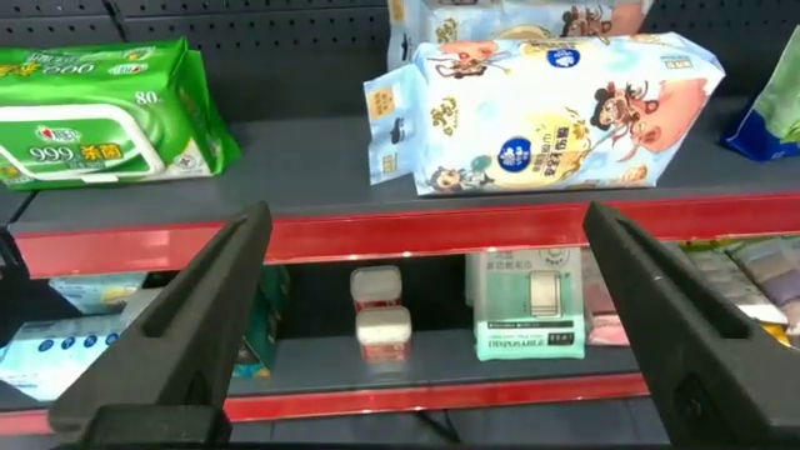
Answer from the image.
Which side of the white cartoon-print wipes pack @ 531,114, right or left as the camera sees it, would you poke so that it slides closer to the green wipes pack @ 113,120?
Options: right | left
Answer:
right
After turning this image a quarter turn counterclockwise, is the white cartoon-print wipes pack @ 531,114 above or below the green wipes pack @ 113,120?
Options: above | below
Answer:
above
